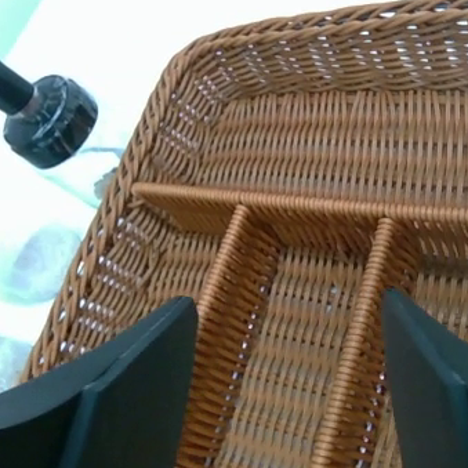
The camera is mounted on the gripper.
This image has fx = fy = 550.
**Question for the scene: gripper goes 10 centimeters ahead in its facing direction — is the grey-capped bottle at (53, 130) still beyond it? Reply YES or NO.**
YES

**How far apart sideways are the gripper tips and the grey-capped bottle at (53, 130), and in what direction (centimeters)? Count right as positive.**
-14.6

